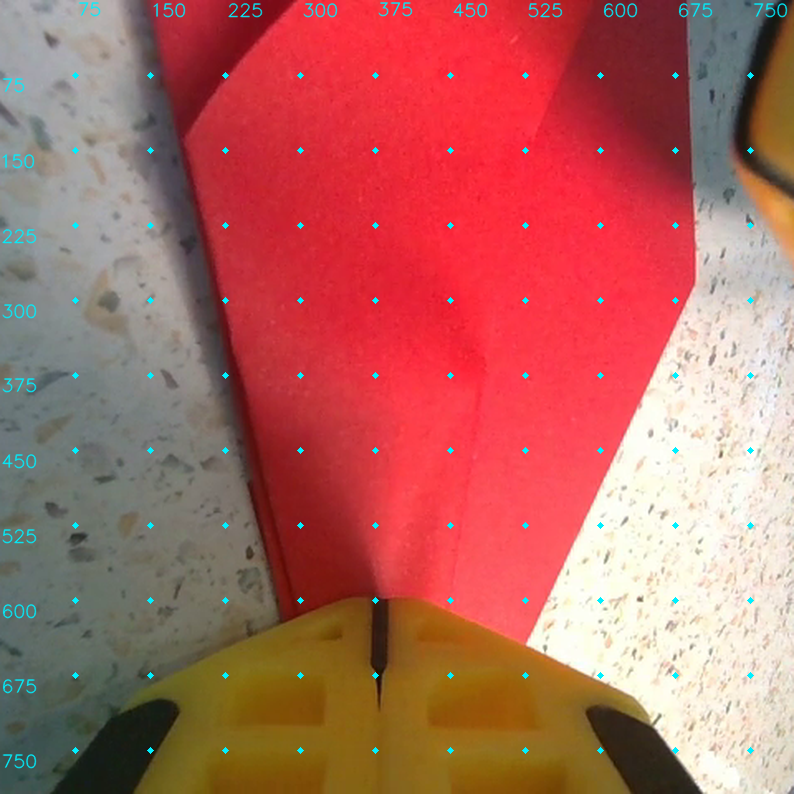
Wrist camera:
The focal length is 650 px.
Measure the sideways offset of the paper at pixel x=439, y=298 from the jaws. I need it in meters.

Right 0.007 metres.

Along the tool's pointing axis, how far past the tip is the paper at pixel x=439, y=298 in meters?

0.016 metres.

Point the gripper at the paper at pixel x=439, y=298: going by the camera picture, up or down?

Up.

